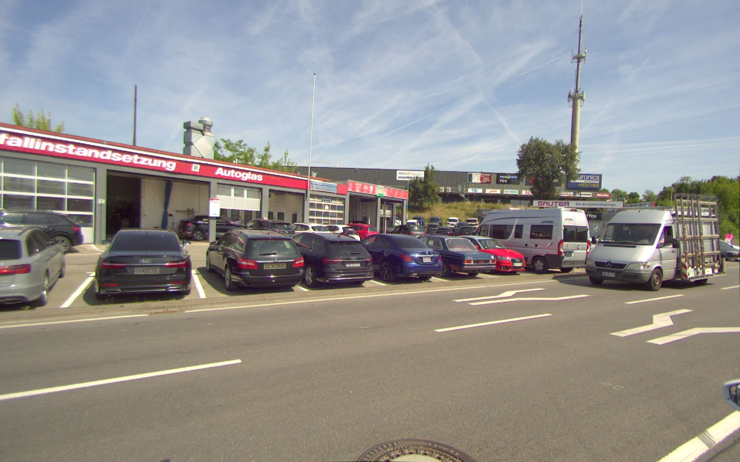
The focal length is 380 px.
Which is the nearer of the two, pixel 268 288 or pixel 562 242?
pixel 268 288

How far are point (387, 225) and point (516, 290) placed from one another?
3076cm

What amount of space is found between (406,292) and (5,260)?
315 inches

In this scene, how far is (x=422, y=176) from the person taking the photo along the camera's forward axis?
7349 centimetres

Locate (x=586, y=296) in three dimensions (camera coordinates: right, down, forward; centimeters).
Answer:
(537, 152, 953)

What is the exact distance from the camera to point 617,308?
8115mm

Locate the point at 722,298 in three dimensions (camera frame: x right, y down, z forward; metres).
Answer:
(8.75, 1.56, 9.49)

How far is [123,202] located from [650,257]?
35.2 metres

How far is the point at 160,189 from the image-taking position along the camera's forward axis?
25.8 m

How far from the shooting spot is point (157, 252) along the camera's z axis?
8.06 meters

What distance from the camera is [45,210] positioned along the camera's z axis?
49.0 feet

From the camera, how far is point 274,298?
875 centimetres

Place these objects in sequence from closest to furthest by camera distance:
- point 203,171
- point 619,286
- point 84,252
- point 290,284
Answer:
point 290,284 → point 619,286 → point 84,252 → point 203,171

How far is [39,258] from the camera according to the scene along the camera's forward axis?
7643 millimetres

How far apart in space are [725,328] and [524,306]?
10.5 feet

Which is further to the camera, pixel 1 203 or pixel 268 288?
pixel 1 203

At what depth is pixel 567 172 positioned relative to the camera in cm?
6247

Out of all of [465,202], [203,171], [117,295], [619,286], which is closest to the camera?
[117,295]

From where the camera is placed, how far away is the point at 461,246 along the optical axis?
14.3m

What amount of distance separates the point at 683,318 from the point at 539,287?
13.3 feet

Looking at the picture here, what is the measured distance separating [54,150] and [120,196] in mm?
16348

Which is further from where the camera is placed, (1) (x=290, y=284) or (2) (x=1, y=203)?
(2) (x=1, y=203)

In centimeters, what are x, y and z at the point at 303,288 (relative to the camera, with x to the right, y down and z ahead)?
(-186, 140, 1013)
